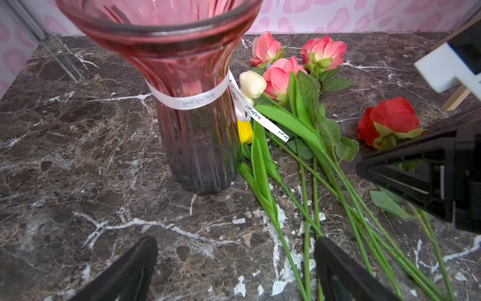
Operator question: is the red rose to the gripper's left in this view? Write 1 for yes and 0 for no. 0
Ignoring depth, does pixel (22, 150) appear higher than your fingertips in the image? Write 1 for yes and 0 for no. 1.
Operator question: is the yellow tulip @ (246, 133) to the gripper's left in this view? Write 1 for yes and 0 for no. 0
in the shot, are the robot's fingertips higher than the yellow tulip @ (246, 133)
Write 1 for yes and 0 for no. 0.
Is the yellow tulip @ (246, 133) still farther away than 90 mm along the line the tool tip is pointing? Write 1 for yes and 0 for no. 1
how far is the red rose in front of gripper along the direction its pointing 187 mm in the pointing direction.
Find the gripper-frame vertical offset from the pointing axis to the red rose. It's 19 mm up.
